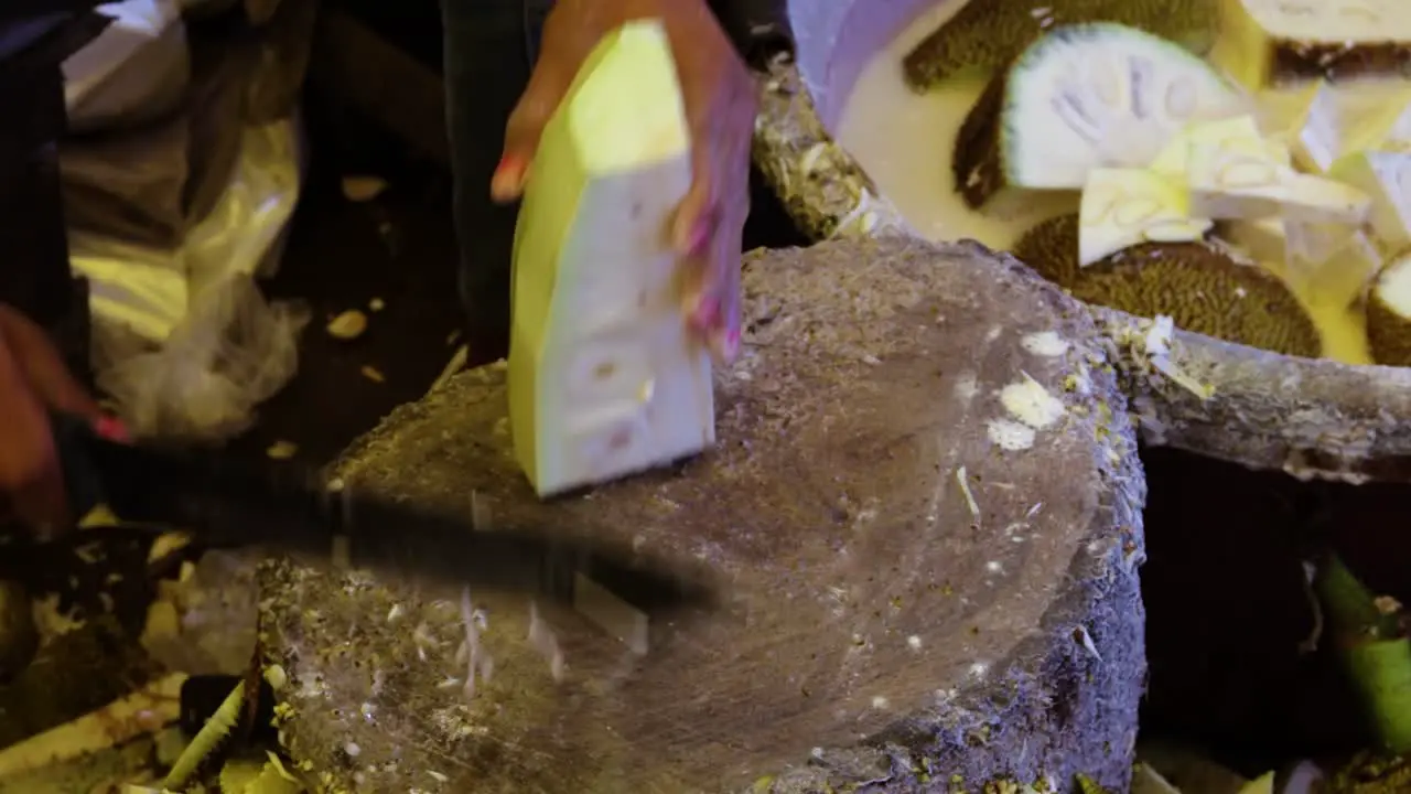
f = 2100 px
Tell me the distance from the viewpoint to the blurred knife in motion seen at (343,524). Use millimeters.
Roughly 858 mm.
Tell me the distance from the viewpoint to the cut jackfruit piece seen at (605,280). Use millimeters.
Roughly 872 mm.
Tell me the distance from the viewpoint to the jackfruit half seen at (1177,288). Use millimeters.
Roughly 1245 mm.
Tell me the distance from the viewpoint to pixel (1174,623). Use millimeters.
Roughly 1234 mm.
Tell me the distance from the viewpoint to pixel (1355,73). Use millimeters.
Roughly 1423 mm.
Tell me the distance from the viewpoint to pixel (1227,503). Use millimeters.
Roughly 1152 mm.
